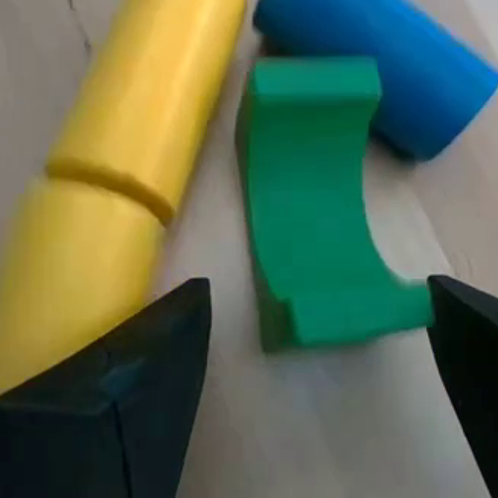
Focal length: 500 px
To center on the yellow cylinder at pixel (101, 203), the arm must translate left.
Centering the claw on the blue cylinder at pixel (331, 11) means moving it 5 millimetres right and 61 millimetres up.
You point straight at the dark green arch block at pixel (334, 300) after moving 2 millimetres right and 8 millimetres up.
To aim directly at the yellow cylinder at pixel (101, 203), the end effector must shift, in its own camera frame, up.
